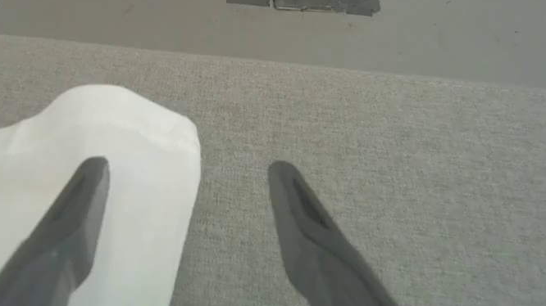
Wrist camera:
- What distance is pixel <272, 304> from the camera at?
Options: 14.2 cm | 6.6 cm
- 14.2 cm
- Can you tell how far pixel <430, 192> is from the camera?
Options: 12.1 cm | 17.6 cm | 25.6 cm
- 17.6 cm
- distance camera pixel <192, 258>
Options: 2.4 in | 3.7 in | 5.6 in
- 5.6 in
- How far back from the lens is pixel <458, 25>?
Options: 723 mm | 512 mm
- 723 mm
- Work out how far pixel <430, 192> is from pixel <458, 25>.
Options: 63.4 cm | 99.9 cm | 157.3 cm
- 63.4 cm
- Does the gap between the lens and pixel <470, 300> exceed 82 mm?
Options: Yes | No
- Yes
